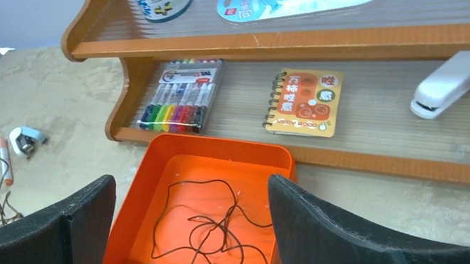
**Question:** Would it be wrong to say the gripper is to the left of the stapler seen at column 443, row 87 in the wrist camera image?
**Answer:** no

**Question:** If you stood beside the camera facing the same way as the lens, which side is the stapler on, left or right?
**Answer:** right

